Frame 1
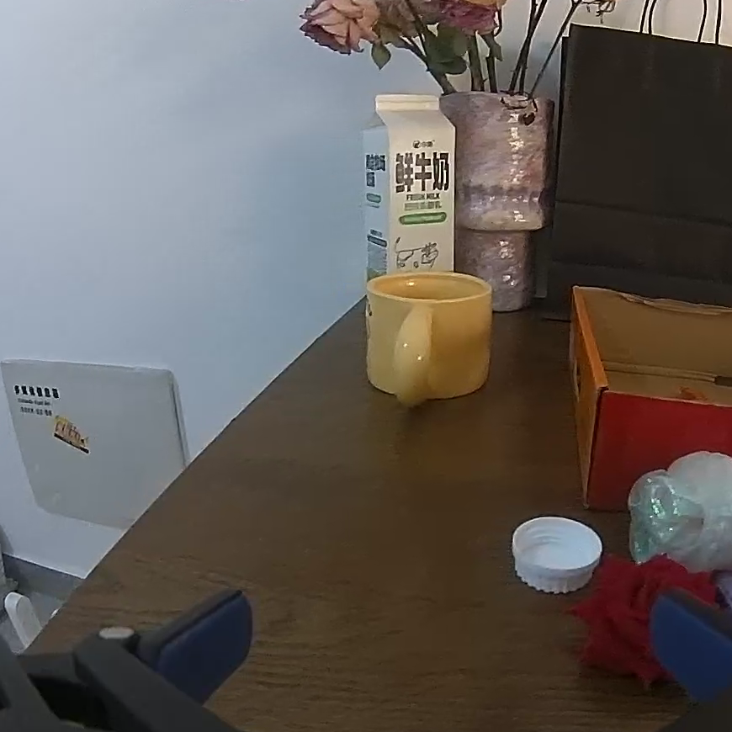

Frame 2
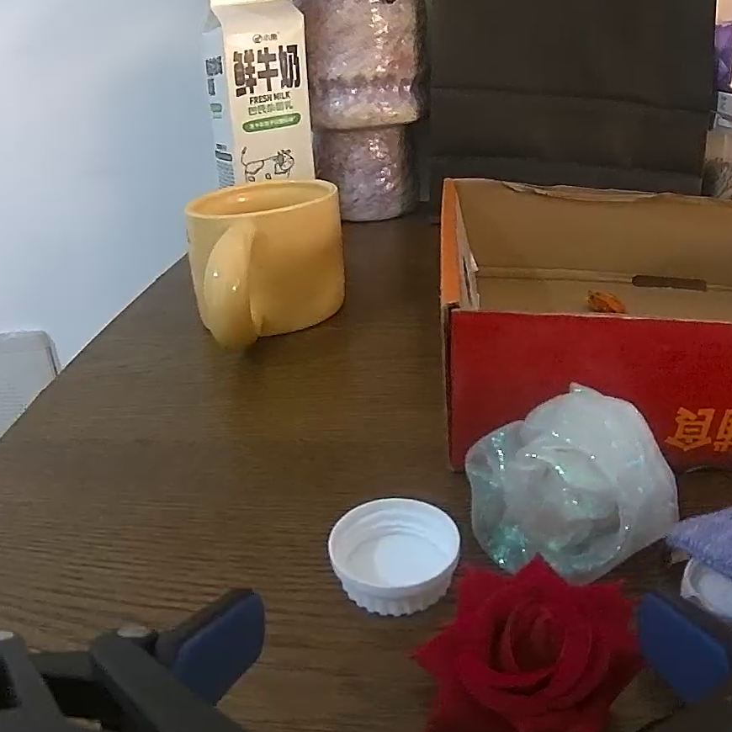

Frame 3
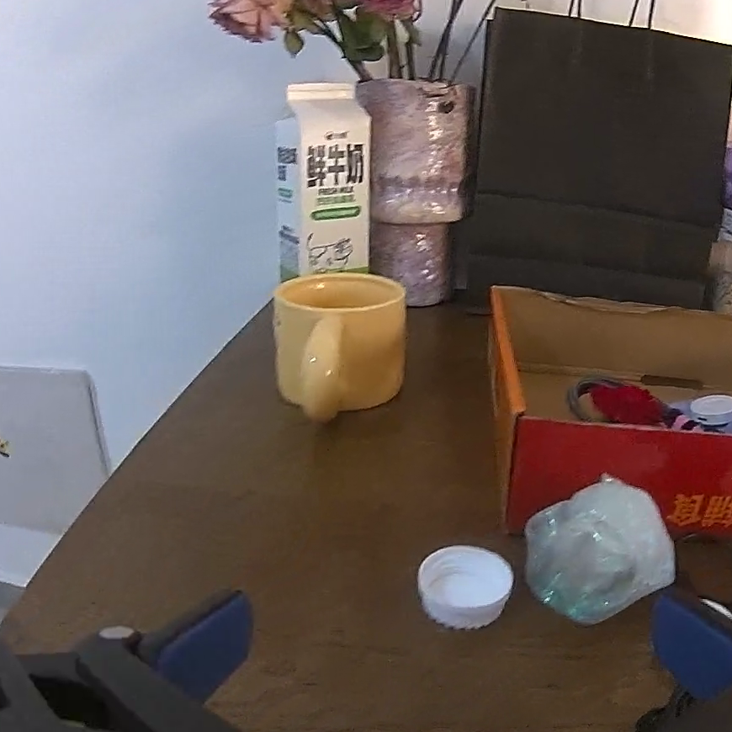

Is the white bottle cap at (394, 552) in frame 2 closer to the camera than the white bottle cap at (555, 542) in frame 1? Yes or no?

Yes.

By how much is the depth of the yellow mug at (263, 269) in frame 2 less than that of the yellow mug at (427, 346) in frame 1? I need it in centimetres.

7.9

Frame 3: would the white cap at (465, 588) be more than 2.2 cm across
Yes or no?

Yes.

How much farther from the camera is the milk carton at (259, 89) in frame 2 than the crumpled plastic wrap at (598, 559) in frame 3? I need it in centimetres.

18.9

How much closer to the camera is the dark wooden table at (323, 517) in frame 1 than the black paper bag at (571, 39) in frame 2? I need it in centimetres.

13.2

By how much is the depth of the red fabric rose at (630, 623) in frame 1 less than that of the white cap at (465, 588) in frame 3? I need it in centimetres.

4.8

